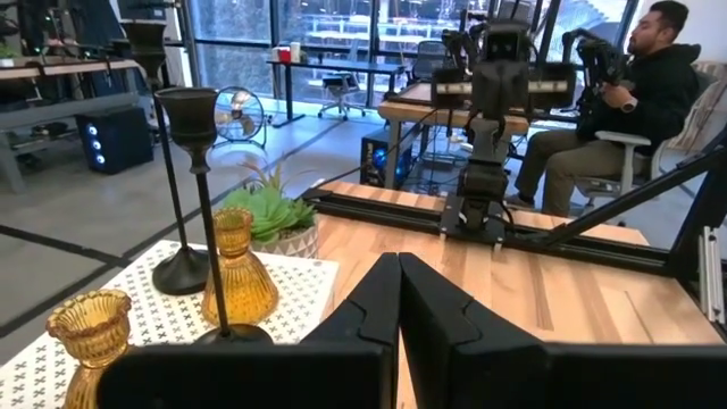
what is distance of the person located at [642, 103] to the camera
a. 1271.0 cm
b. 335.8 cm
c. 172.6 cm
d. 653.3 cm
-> c
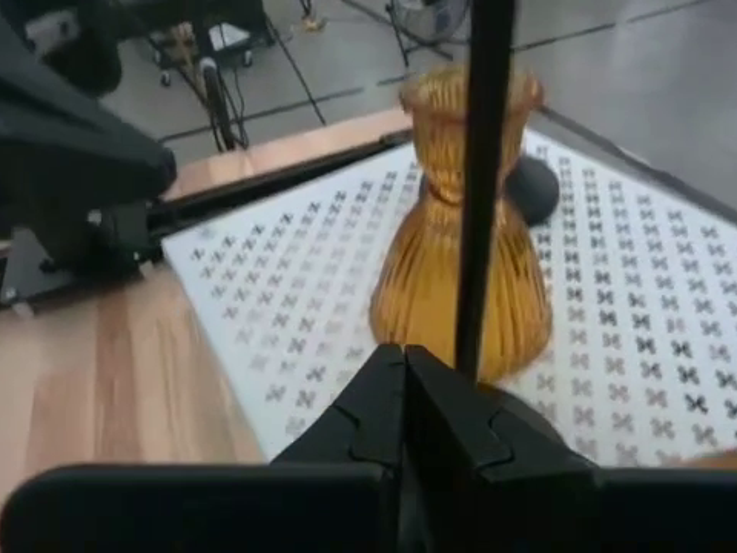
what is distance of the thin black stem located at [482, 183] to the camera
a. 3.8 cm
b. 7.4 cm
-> b
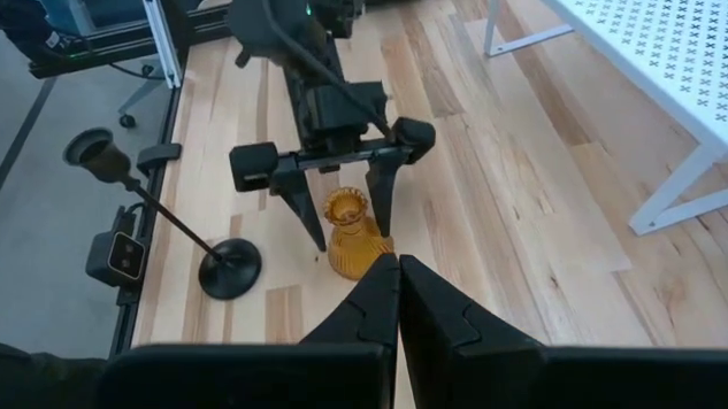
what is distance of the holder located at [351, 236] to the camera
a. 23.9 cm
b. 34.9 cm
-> b
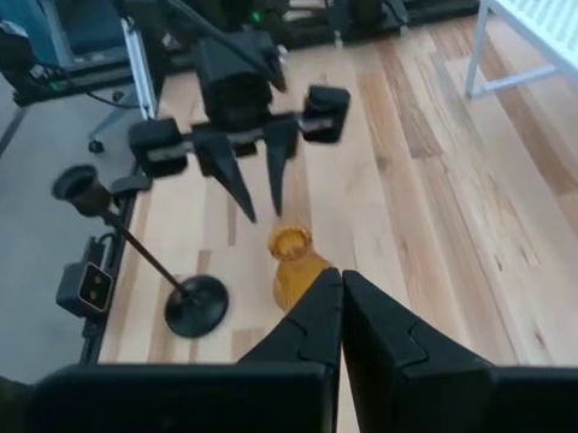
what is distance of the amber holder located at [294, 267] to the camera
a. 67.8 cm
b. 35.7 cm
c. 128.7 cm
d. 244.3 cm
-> b
